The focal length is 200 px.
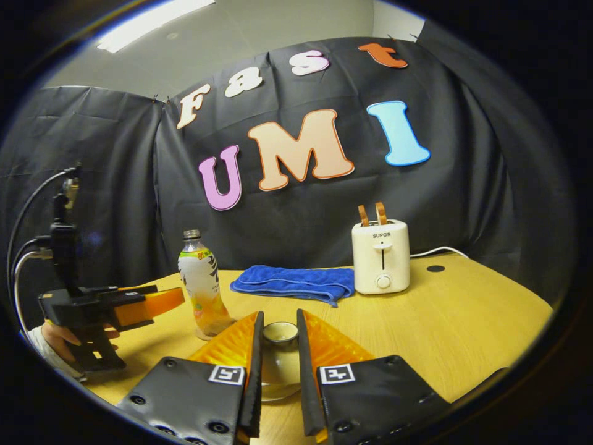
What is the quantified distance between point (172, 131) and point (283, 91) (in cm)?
83.9

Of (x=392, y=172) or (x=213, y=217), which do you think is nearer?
(x=392, y=172)

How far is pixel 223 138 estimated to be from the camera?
877 millimetres

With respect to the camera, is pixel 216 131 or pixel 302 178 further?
pixel 216 131

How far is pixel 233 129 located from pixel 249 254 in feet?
2.30

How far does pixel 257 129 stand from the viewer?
80.1 cm

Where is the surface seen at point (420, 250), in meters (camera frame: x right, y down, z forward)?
(0.429, 0.105, 0.577)

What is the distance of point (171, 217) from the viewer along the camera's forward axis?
101.0 centimetres

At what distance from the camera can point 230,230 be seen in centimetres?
87.1

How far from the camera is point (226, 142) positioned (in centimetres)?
86.8

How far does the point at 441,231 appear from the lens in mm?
534

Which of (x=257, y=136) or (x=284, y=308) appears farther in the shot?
(x=257, y=136)

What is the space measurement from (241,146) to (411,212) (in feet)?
2.52

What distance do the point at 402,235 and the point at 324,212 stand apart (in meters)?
0.39

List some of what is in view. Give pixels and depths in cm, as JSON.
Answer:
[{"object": "toaster", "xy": [380, 256], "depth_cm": 37.0}]

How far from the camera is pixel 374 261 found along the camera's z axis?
37.5cm

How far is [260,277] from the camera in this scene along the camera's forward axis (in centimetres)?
52.7

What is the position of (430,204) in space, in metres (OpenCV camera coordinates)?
(0.442, -0.068, 0.540)
